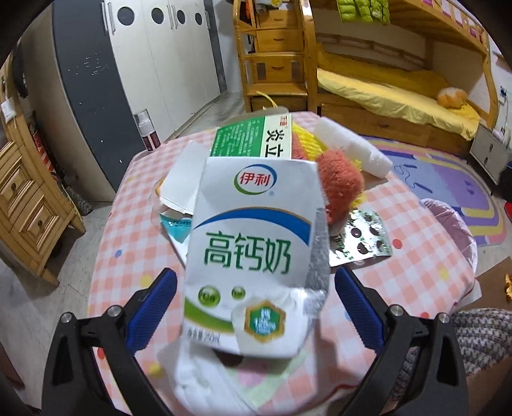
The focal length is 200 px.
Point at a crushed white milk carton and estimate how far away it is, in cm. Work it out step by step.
Position in the image: (256, 273)
Opposite edges: (188, 250), (328, 262)
Span in the image = sqrt((328 - 188)**2 + (262 - 250)**2) = 141 px
Physical span ~ 7.3 cm
Distance from the camera = focal length * physical span / span in the image = 200 * 7.3 / 141 = 10.4 cm
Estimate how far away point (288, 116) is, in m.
0.161
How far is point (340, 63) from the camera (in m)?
1.507
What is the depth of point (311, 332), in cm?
12.5
